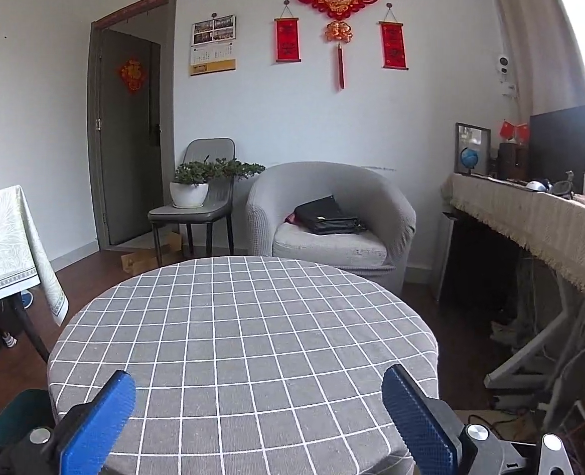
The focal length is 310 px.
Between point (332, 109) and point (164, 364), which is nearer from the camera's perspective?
point (164, 364)

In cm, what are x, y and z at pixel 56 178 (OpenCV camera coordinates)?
(-173.2, -51.9, 178.7)

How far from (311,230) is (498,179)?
1.134 meters

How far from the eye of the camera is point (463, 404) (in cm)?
82.9

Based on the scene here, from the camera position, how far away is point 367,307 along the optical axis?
1.388 feet

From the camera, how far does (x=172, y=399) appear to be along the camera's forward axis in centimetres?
23.3

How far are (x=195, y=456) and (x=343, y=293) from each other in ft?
1.100

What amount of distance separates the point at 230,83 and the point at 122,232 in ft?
5.464

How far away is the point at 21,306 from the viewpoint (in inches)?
25.90

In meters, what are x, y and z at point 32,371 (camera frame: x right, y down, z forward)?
(-1.022, 0.499, 0.805)

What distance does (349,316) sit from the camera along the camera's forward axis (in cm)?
39.7

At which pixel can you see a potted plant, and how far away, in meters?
[193,193], 1.623 meters

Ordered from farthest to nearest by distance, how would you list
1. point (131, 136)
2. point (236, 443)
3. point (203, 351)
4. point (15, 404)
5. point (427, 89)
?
point (131, 136) → point (427, 89) → point (15, 404) → point (203, 351) → point (236, 443)

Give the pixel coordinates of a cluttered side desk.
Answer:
(560, 223)

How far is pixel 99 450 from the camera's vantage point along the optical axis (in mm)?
61

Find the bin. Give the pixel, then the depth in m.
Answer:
(18, 417), 0.383 m

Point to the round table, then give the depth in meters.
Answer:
[249, 334], 0.348 meters

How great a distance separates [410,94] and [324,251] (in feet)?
3.629

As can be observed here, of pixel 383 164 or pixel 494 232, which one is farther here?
pixel 383 164

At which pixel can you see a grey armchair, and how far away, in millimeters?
[333,250], 1242 millimeters

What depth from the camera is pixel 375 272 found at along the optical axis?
1253 millimetres

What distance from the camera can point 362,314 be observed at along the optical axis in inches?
15.82
